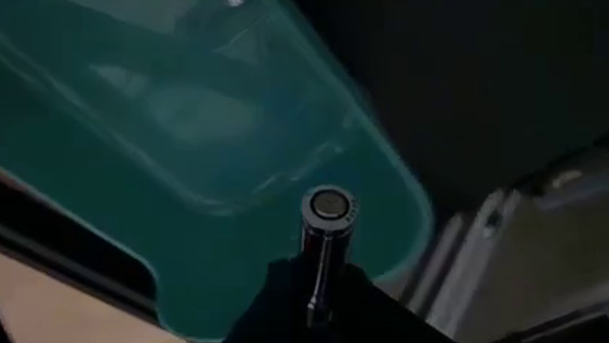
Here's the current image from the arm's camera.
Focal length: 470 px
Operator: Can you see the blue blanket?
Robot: No.
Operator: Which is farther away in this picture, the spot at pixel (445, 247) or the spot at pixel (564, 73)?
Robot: spot at pixel (445, 247)
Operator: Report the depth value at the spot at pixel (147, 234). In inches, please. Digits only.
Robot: 7.0
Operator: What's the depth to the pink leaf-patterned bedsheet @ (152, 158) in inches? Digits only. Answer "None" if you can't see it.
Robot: None
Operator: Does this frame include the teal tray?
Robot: Yes.
